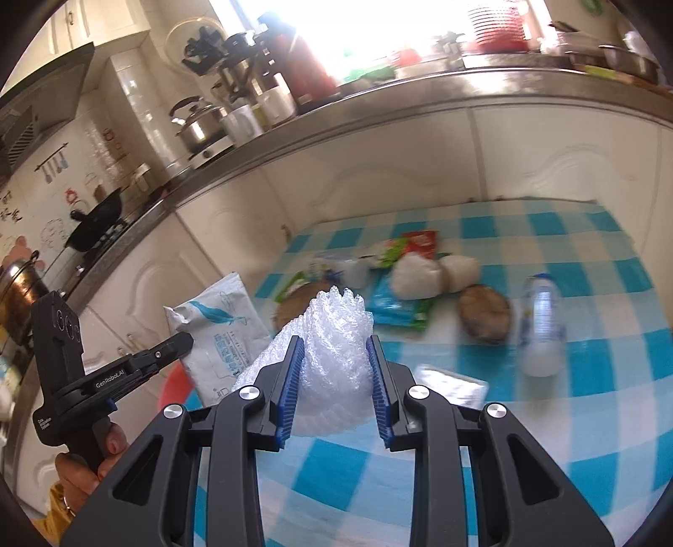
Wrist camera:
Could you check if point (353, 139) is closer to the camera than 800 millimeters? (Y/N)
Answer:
Y
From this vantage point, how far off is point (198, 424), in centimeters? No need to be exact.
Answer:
6 centimeters
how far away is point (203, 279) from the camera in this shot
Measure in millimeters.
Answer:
801 millimeters
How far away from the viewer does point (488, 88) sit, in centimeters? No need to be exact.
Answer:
23 centimeters
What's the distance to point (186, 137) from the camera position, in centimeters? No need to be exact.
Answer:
71 centimeters
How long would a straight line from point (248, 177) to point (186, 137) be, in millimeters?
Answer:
501 millimeters
